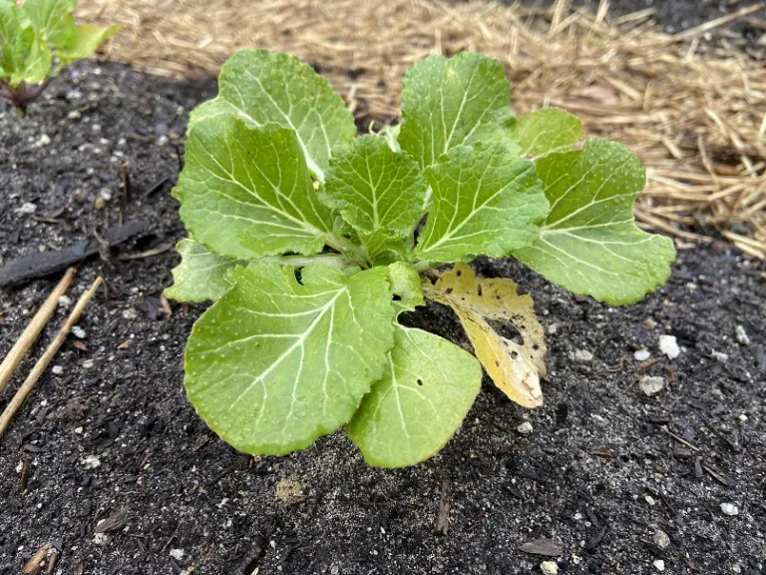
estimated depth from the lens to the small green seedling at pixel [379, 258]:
42.9 centimetres
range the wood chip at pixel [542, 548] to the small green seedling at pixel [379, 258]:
14.5 centimetres
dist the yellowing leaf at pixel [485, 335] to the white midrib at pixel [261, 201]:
11.5 centimetres
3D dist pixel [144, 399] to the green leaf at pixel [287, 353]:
8.6 centimetres
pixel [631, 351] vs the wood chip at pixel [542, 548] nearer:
The wood chip at pixel [542, 548]
